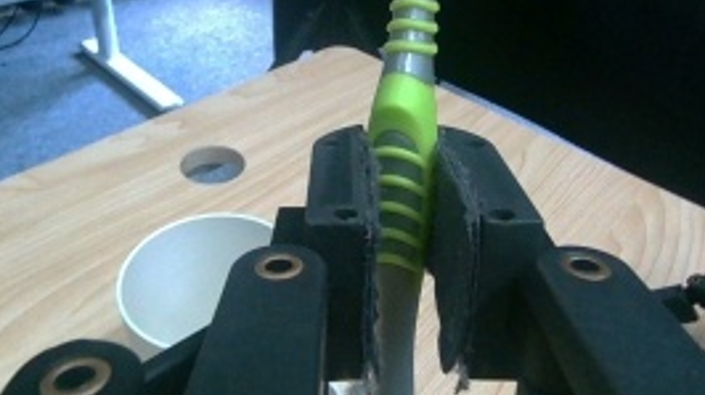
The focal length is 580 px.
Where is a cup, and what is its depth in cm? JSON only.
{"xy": [181, 271], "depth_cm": 26.5}
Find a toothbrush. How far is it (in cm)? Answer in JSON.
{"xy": [401, 125], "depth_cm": 10.2}
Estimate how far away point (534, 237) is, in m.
0.078
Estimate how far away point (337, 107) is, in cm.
53.6
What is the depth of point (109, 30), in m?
1.771
